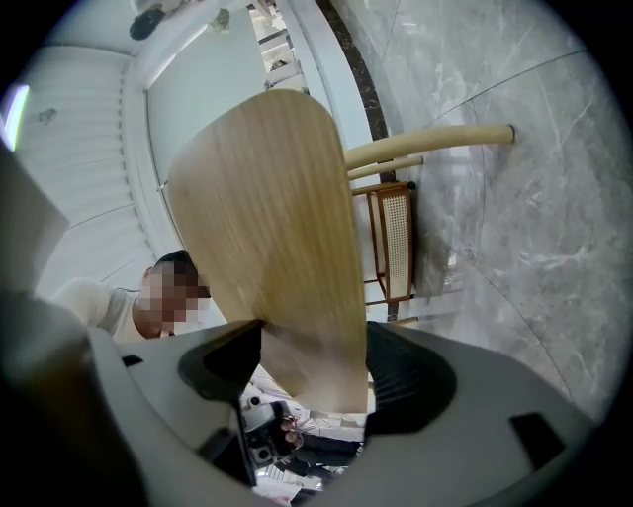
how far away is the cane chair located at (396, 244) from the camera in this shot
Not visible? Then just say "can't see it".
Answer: Maybe 0.643 meters.
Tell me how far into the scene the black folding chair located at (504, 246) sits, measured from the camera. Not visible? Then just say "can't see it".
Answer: can't see it
